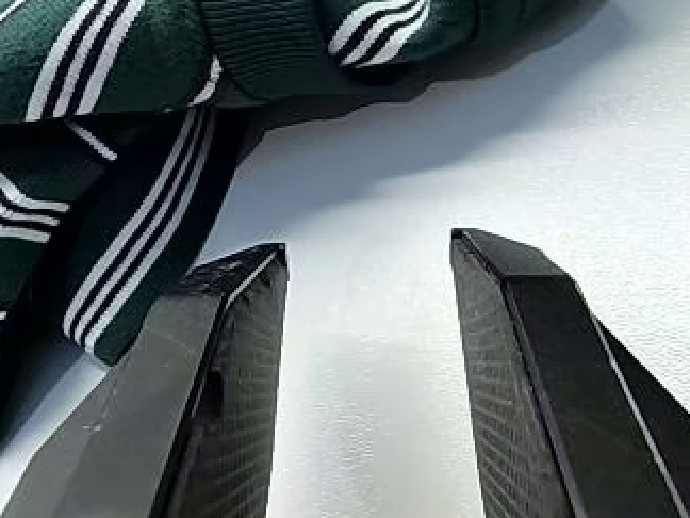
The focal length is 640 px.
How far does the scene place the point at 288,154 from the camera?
0.593 ft

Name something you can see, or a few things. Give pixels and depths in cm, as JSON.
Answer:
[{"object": "T-shirt", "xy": [154, 5], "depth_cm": 13.4}]

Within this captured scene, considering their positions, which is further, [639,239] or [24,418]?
[24,418]

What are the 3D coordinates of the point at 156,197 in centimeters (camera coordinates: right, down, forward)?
(-5.3, -1.7, 17.7)

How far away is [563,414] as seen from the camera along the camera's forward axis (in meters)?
0.062

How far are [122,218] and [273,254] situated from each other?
100mm

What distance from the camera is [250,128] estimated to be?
195mm

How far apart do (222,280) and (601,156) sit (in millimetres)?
84

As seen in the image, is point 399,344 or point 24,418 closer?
point 399,344

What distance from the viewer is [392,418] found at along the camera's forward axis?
125mm

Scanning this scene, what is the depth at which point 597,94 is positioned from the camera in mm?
134

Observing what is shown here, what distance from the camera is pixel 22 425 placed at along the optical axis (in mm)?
191

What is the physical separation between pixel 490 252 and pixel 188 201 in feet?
0.375

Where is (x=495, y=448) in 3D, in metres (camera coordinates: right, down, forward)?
(0.017, 0.022, 0.076)

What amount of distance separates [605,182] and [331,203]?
65 millimetres

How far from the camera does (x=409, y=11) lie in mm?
134

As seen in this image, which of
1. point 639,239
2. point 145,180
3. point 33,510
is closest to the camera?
point 33,510

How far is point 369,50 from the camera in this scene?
0.138 meters
